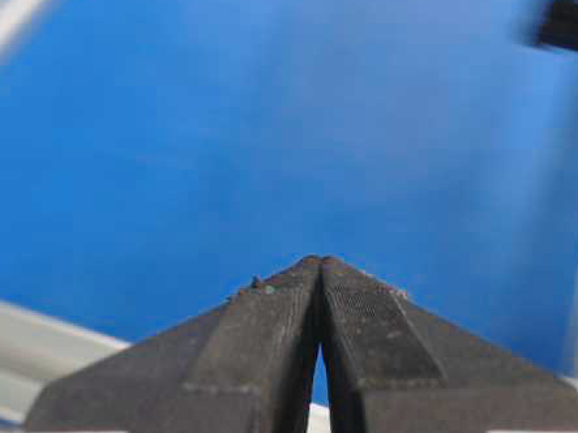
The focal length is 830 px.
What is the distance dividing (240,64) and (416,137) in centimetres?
7.6

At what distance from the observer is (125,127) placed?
0.307 metres

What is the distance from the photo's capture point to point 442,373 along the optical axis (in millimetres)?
81

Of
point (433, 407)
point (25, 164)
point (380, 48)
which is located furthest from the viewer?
point (380, 48)

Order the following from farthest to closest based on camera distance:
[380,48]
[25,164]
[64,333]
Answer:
[380,48], [25,164], [64,333]

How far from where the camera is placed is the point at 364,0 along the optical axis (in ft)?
1.157

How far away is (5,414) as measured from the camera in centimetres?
23.4

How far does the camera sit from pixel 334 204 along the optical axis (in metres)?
0.287

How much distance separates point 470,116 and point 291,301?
0.699 feet

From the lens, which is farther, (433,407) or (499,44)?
(499,44)

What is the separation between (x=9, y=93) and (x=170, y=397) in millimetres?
267

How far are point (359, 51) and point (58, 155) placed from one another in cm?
12.4

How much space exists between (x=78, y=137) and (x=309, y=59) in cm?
9.5

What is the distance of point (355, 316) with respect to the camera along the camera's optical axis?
0.356 ft

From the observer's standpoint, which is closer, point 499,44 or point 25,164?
point 25,164

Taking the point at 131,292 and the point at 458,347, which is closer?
the point at 458,347

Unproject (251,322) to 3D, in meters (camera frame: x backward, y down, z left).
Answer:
(-0.104, 0.013, 0.005)

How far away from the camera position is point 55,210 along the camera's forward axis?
0.931ft

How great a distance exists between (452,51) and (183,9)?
4.39 inches

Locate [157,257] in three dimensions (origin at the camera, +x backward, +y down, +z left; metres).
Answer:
(-0.273, 0.013, 0.043)

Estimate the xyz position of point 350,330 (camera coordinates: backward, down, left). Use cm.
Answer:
(-10.2, 1.4, -0.8)

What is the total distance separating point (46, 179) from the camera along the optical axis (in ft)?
0.958

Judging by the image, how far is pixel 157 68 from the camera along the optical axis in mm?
326
